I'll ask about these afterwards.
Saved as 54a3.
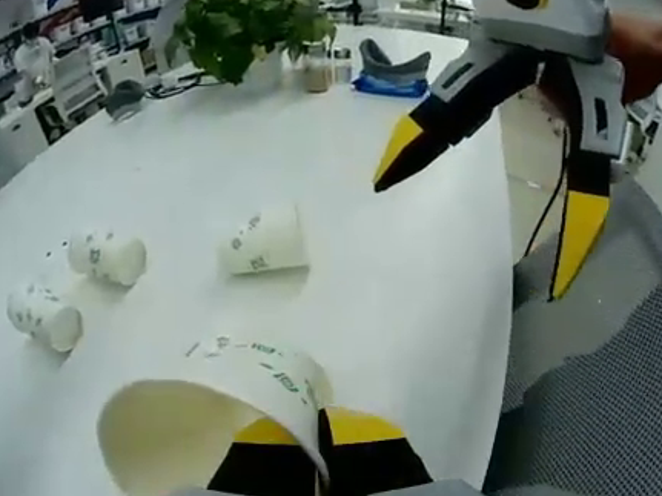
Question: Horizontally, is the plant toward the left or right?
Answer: left

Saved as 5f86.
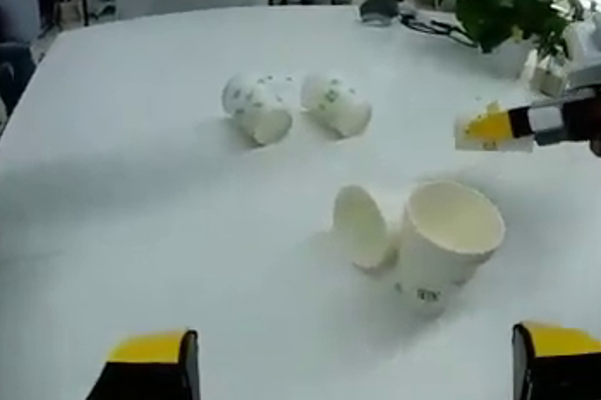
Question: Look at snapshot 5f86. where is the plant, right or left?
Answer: right

